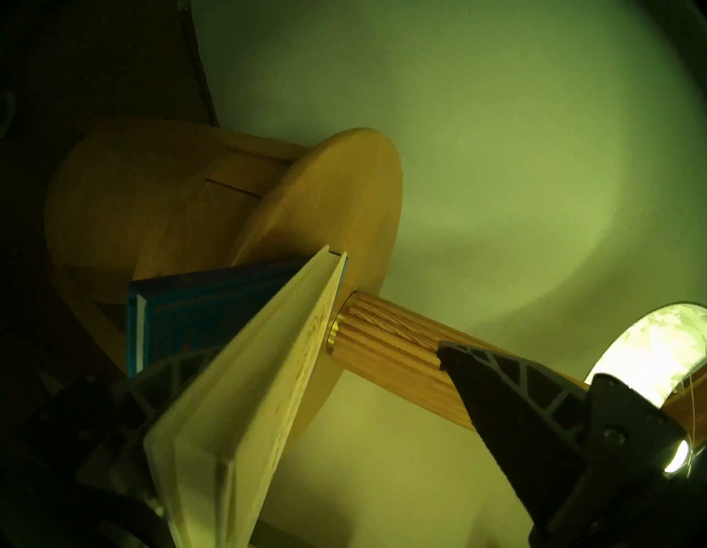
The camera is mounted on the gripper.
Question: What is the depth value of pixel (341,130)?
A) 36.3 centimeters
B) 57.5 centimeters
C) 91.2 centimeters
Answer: B

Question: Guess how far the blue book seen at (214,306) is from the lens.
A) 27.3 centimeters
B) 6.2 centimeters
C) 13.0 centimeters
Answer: C

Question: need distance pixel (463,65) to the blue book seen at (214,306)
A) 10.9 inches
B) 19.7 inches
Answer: B

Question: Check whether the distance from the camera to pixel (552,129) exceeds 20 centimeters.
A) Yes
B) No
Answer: A

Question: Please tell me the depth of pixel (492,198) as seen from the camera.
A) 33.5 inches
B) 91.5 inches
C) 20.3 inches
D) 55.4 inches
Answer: C

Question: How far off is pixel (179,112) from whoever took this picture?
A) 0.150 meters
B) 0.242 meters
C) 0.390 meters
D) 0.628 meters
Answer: D

